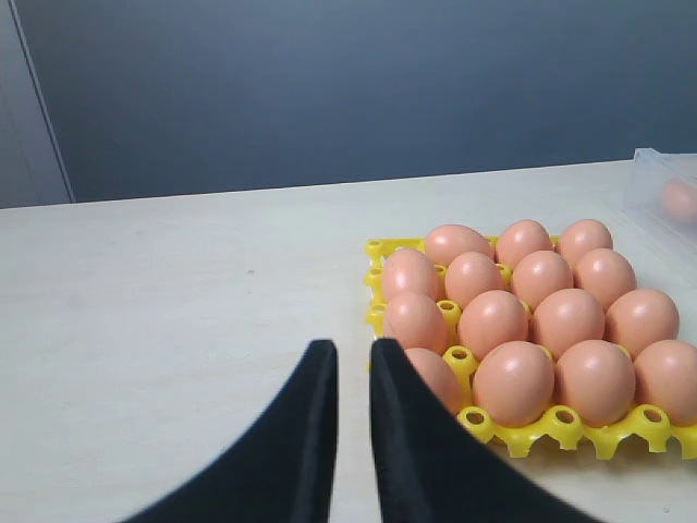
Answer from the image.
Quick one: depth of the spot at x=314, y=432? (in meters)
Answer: Looks like 0.081 m.
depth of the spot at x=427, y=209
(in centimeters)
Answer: Close to 62.0 cm.
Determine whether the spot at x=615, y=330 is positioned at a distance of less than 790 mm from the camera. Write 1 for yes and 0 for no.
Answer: 1
